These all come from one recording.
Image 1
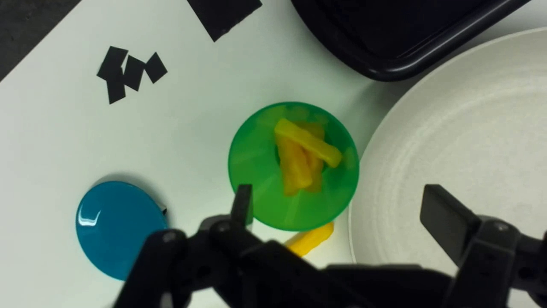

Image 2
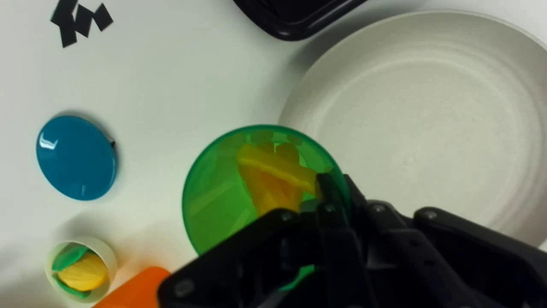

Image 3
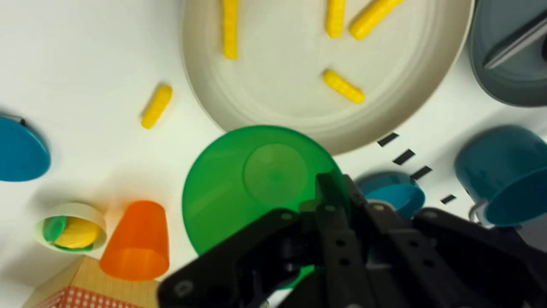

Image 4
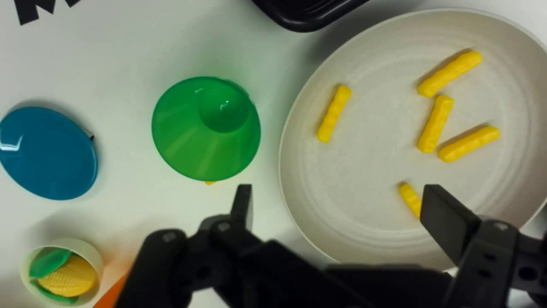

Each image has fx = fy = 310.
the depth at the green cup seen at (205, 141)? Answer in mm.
about 282 millimetres
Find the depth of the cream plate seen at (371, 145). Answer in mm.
about 303 millimetres
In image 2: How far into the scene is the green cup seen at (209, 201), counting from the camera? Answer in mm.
about 183 millimetres
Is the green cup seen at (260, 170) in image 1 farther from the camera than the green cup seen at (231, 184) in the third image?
yes
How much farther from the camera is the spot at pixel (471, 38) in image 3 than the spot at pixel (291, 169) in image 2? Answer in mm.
126 millimetres
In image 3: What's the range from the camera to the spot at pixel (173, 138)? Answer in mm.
about 358 millimetres
